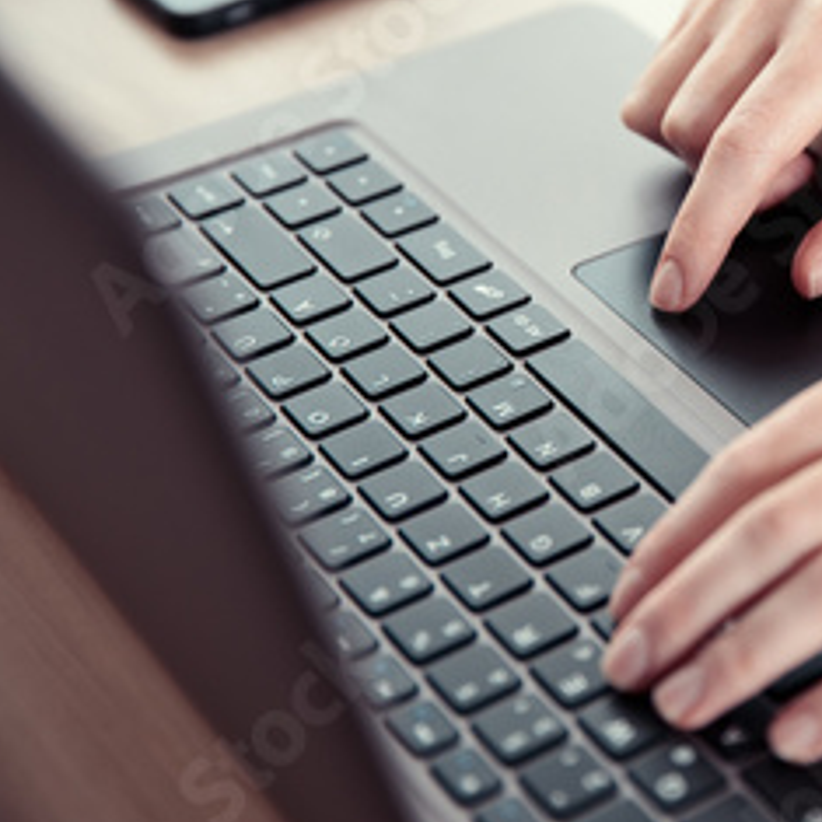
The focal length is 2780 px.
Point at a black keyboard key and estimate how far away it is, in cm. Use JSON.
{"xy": [620, 414], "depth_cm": 62.4}
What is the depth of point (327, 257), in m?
0.66
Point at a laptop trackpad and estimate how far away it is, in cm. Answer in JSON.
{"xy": [764, 316], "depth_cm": 65.9}
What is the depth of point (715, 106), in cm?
68.9
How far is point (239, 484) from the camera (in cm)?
45.3
